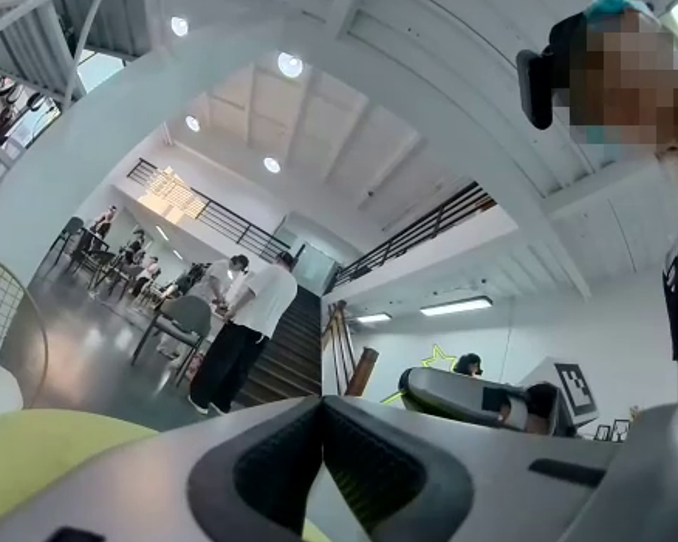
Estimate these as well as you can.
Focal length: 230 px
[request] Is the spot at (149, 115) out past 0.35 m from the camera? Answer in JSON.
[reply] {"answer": true}
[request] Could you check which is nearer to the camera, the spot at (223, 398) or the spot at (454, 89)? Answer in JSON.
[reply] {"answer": "spot at (454, 89)"}
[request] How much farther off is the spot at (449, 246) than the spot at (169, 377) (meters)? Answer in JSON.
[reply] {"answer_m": 0.78}
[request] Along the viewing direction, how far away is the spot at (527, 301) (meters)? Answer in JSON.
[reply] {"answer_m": 2.57}
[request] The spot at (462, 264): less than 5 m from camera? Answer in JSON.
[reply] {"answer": true}
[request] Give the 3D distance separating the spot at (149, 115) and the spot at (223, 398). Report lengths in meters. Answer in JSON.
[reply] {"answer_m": 2.09}
